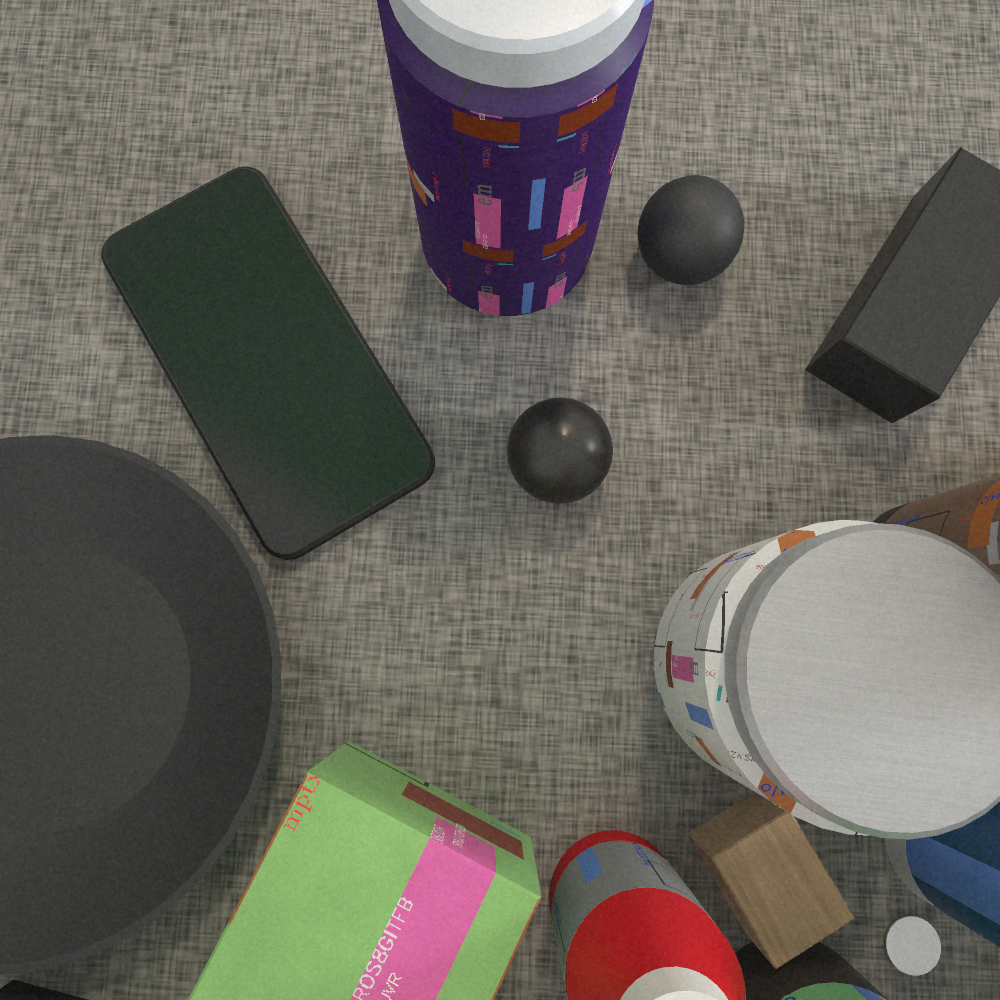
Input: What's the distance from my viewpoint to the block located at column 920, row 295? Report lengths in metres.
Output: 0.286
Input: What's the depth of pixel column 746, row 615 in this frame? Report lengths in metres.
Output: 0.207
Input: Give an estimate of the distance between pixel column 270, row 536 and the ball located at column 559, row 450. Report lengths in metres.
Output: 0.113
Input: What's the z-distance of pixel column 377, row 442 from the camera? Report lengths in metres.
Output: 0.304
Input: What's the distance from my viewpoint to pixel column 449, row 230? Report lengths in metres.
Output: 0.260
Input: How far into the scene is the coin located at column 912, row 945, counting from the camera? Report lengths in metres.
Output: 0.282
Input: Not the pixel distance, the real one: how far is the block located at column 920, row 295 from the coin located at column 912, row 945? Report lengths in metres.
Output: 0.230
